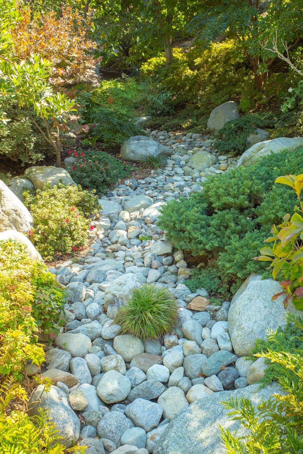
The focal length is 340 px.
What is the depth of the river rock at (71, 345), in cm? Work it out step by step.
Endpoints: (54, 344), (91, 344)
Real size ~ 33.7 cm
Apparent size = 91 - 54 = 37 px
Distance from the camera = focal length * real size / apparent size = 340 * 33.7 / 37 = 309.7 cm
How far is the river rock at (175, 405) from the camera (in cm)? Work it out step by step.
Endpoints: (162, 414), (185, 395)
Real size ~ 22.6 cm
Apparent size = sqrt((185 - 162)**2 + (414 - 395)**2) = 30 px
Distance from the camera = focal length * real size / apparent size = 340 * 22.6 / 30 = 256.1 cm
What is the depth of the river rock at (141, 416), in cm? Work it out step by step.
Endpoints: (126, 406), (158, 423)
Real size ~ 27.9 cm
Apparent size = sqrt((158 - 126)**2 + (423 - 406)**2) = 36 px
Distance from the camera = focal length * real size / apparent size = 340 * 27.9 / 36 = 263.5 cm
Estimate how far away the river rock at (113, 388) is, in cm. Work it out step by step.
Endpoints: (122, 374), (104, 402)
Real size ~ 26.9 cm
Apparent size = sqrt((122 - 104)**2 + (402 - 374)**2) = 33 px
Distance from the camera = focal length * real size / apparent size = 340 * 26.9 / 33 = 277.2 cm
